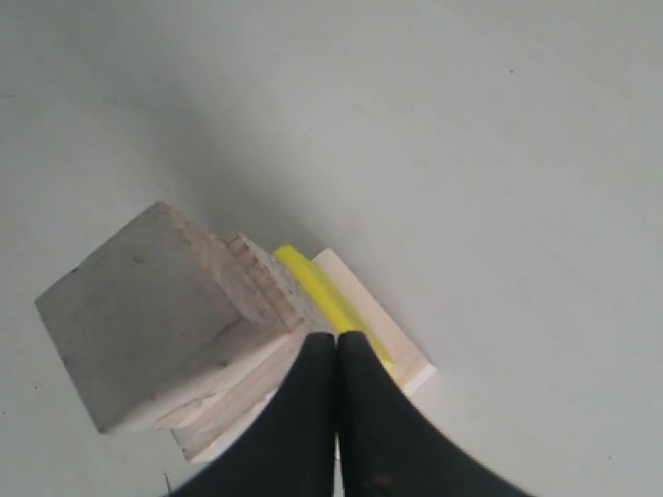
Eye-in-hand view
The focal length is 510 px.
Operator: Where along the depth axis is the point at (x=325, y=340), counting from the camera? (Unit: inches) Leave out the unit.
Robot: 4.4
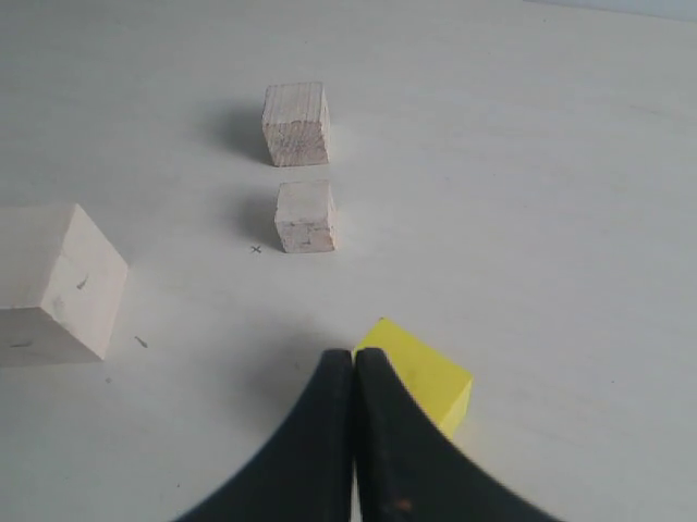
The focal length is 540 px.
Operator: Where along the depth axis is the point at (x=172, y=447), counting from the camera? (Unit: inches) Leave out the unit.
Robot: 13.4
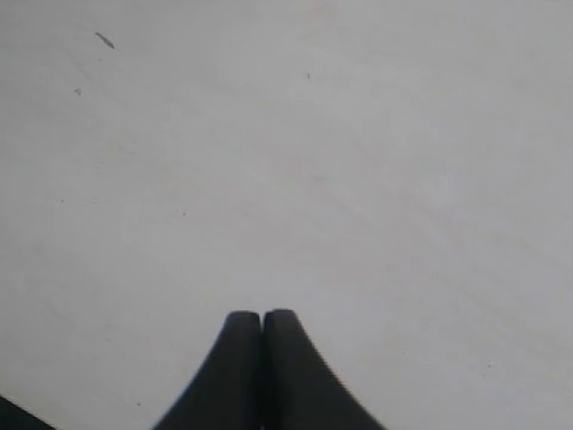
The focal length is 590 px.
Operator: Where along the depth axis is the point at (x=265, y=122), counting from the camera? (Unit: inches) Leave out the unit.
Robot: 12.3
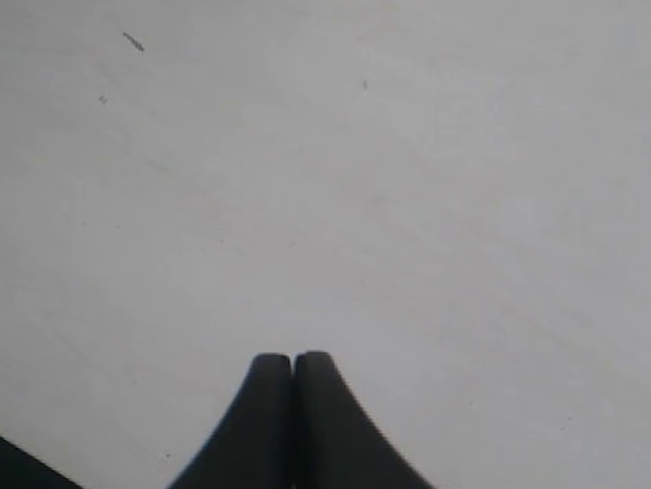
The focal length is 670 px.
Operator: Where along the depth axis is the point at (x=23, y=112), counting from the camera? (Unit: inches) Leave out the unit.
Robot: 13.3
